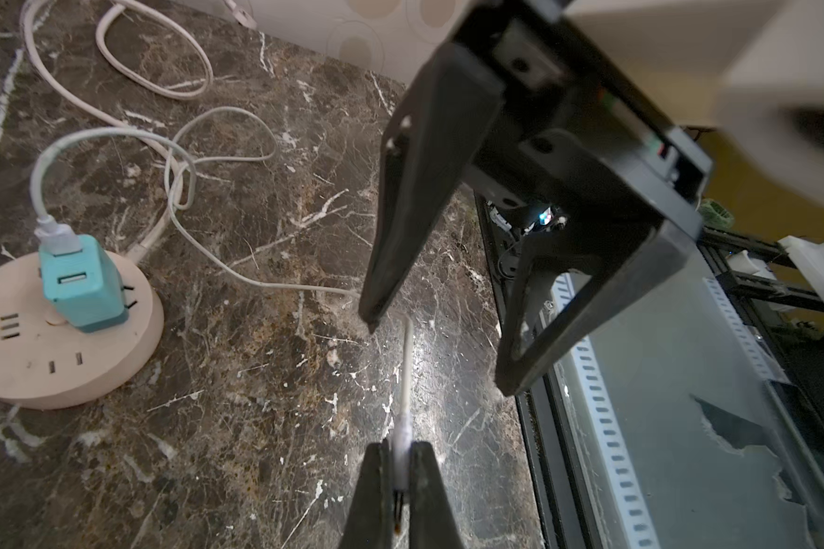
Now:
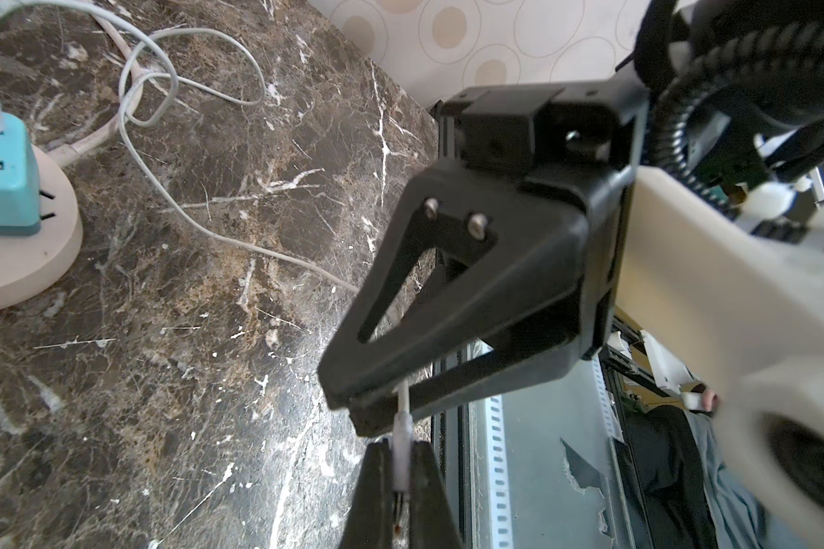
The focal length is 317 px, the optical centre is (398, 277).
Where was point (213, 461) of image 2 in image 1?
[304, 480]
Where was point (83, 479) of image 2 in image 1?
[202, 512]
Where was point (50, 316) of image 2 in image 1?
[153, 383]
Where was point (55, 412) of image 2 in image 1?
[171, 459]
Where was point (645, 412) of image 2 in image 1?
[817, 339]
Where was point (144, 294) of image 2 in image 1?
[218, 347]
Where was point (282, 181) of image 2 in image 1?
[312, 213]
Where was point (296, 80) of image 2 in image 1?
[305, 119]
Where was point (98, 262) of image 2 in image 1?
[178, 330]
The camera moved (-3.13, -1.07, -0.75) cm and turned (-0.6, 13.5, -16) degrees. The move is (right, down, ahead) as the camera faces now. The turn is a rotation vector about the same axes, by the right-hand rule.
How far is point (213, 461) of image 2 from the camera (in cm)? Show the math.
In image 1: (304, 480)
Lens distortion: small, but non-square pixels can throw off triangulation
Depth by eye: about 21.5 cm
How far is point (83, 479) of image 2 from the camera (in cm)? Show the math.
In image 1: (202, 512)
Lens distortion: small, but non-square pixels can throw off triangulation
Depth by eye: about 17.6 cm
